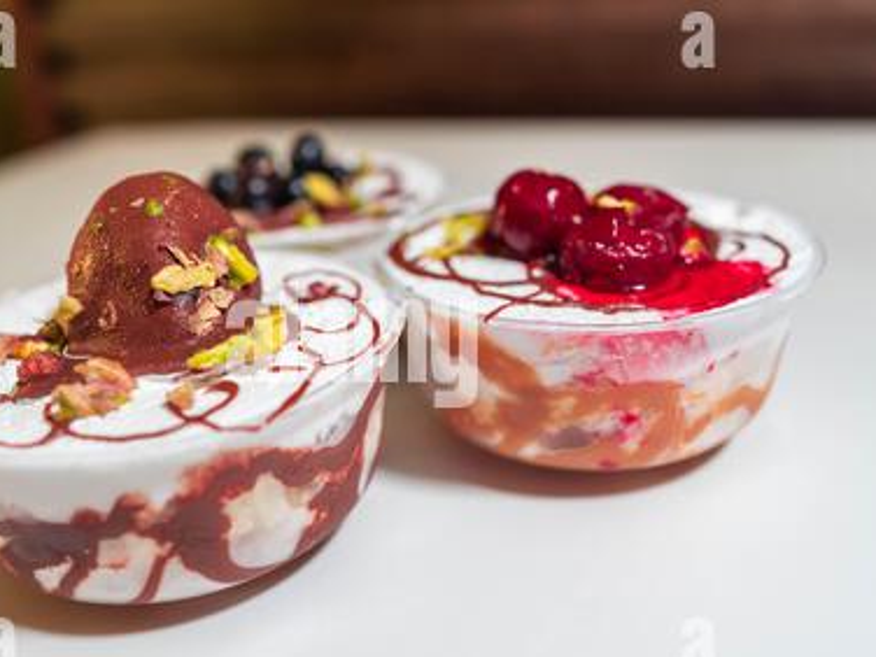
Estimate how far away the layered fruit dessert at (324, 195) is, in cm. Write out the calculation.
Edges: (204, 184), (440, 195)
Actual size ≈ 7.3 cm
Size in pixels = sqrt((440 - 204)^2 + (195 - 184)^2) = 236 px
Focal length ≈ 1260 px
Depth = focal length * actual size / size in pixels = 1260 * 7.3 / 236 = 39.0 cm
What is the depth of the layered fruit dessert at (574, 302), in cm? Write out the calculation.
Edges: (381, 263), (821, 263)
Actual size ≈ 9.7 cm
Size in pixels = 821 - 381 = 440 px
Depth = focal length * actual size / size in pixels = 1260 * 9.7 / 440 = 27.8 cm
